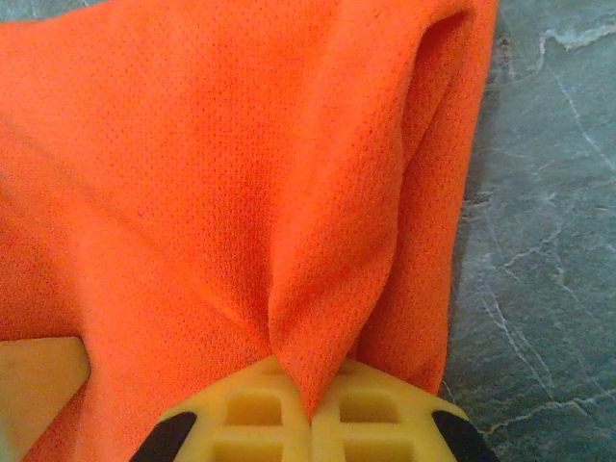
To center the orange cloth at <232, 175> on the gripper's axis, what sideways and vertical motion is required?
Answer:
20 mm to the left, then 43 mm up
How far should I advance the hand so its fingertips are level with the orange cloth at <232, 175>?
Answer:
22 mm
